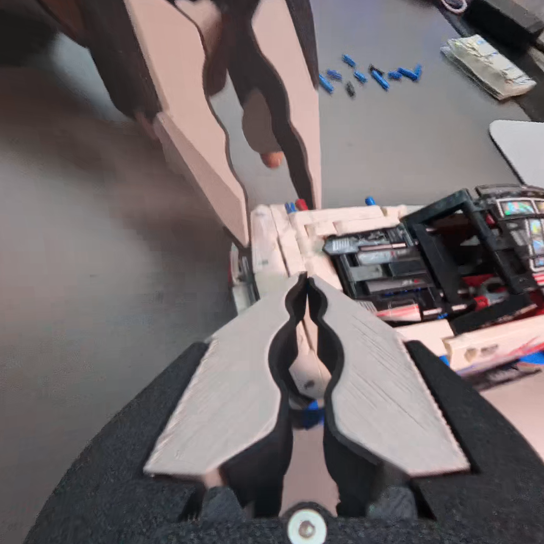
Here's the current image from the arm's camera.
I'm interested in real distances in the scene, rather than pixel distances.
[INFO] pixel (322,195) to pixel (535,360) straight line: 0.173 m.
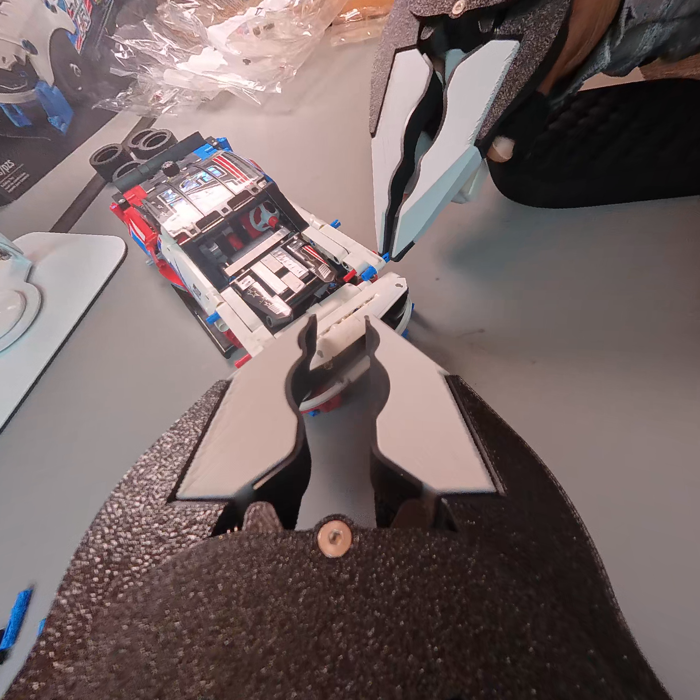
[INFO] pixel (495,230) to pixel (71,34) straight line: 0.590 m.
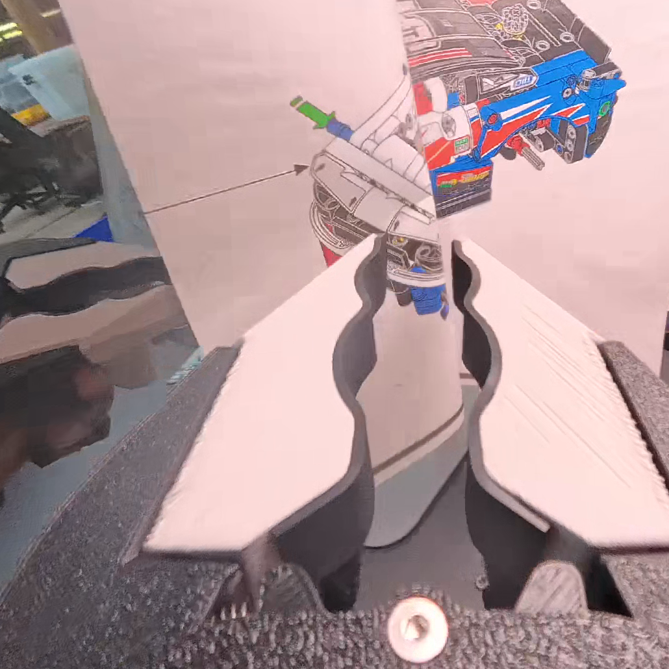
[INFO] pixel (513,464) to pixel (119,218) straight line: 0.418 m.
